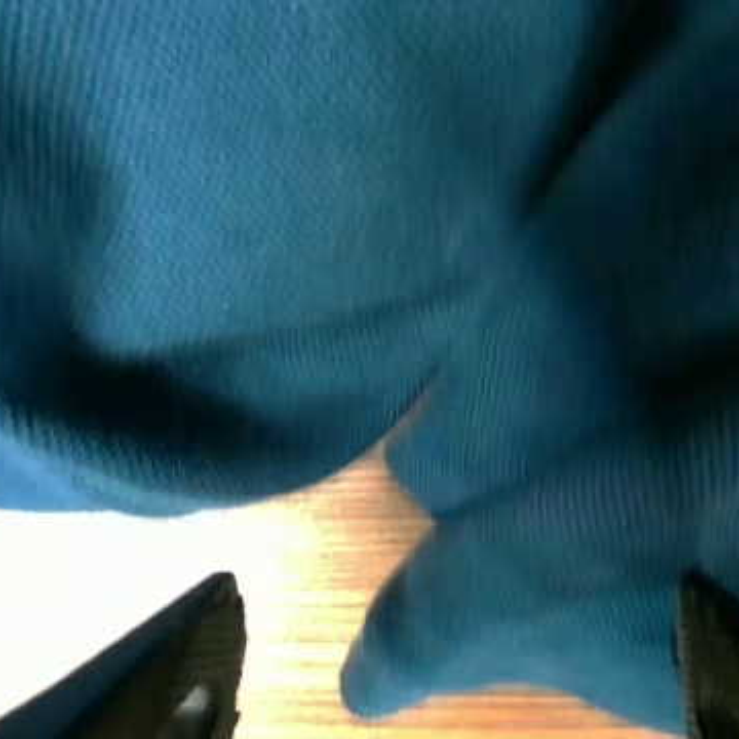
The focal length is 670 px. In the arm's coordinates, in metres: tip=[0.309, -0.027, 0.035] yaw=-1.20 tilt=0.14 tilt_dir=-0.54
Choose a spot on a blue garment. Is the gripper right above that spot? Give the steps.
Blue garment: at (703, 235)
Where the gripper would land: (439, 468)
Offset right in the image ≈ 0.039 m
Offset up in the image ≈ 0.049 m
Image right, in the arm's axes = (cos(yaw), sin(yaw)) = (cos(-1.20), sin(-1.20)) = (0.362, -0.932)
Image up, in the arm's axes = (-sin(yaw), cos(yaw)) = (0.932, 0.362)
Move = offset right × image right + offset up × image up = 0.039 × (0.362, -0.932) + 0.049 × (0.932, 0.362) = (0.060, -0.019) m
Target = tip + move = (0.309, -0.027) + (0.060, -0.019) = (0.369, -0.046) m
Length of the move = √(0.060² + (-0.019)²) = 0.063 m
Lined up (within 0.02 m)? 0.063 ≥ 0.02, so no
